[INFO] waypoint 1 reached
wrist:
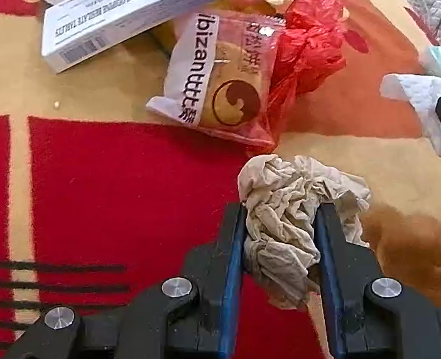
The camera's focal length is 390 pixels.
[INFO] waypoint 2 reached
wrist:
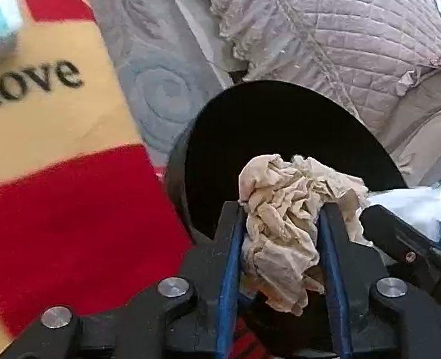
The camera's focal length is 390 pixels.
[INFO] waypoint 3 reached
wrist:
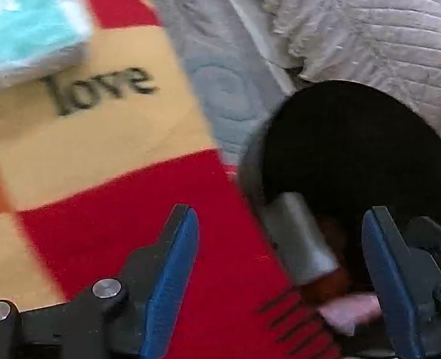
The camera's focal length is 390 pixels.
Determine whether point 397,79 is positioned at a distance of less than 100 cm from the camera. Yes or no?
yes
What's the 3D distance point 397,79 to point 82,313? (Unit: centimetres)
approximately 69.8 cm
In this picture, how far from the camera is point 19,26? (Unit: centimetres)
approximately 15.5 cm
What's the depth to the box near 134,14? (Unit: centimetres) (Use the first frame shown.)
approximately 19.5 cm
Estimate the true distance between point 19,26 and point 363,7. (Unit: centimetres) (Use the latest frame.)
approximately 68.2 cm
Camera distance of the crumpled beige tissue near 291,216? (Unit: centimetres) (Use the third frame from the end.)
approximately 11.0 cm
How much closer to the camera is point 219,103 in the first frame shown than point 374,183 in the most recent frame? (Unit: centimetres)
13.2 cm
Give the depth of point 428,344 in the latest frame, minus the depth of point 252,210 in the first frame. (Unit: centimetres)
-4.9 cm
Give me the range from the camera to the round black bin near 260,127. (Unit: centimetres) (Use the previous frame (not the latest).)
approximately 30.6 cm
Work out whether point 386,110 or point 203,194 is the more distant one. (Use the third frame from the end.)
point 386,110
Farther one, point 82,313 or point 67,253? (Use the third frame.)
point 67,253
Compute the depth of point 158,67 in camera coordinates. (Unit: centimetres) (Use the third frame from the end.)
approximately 24.4 cm
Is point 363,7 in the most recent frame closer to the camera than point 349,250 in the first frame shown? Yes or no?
no
